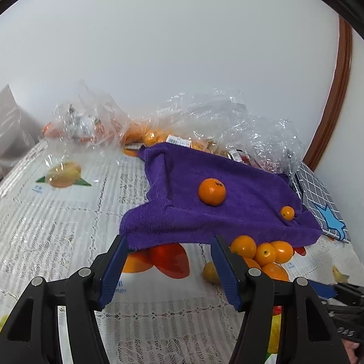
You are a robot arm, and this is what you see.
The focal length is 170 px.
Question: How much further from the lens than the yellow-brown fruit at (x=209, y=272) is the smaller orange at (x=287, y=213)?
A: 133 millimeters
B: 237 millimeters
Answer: A: 133 millimeters

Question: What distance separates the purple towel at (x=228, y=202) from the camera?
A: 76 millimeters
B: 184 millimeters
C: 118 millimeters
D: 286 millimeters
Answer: D: 286 millimeters

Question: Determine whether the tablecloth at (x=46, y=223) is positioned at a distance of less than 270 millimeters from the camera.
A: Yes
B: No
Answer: A: Yes

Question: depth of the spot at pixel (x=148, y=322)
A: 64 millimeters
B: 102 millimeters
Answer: B: 102 millimeters

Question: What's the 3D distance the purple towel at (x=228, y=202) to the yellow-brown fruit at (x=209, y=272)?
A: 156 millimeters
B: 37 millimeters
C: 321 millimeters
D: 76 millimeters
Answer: A: 156 millimeters

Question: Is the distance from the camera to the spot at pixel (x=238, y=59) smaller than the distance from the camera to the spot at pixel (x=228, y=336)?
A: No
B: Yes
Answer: A: No

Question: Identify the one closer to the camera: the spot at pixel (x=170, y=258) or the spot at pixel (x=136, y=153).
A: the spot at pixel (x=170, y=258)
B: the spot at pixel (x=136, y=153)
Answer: A: the spot at pixel (x=170, y=258)

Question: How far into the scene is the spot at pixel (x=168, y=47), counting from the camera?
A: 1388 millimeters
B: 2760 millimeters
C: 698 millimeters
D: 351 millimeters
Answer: D: 351 millimeters

